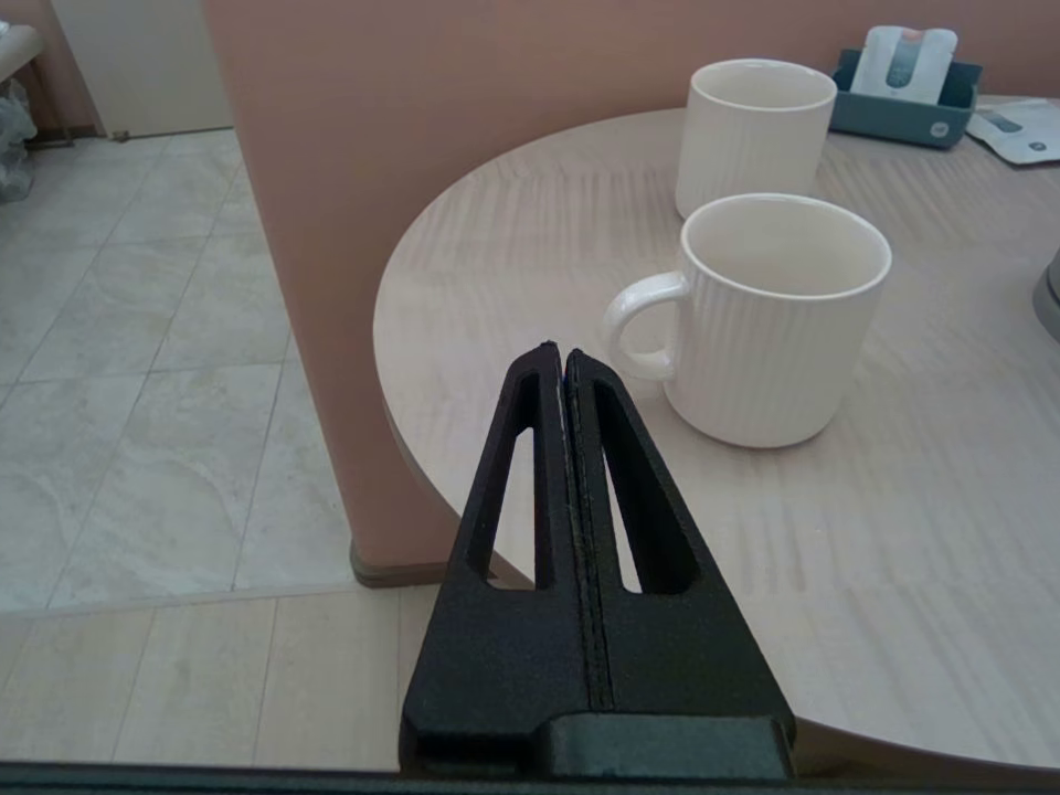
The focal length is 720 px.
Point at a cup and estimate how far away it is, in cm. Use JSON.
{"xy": [749, 299], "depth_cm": 29.0}
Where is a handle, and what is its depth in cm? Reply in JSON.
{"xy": [660, 288], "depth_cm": 31.8}
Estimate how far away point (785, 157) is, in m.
0.445
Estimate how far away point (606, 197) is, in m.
0.534
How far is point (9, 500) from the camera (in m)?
1.201
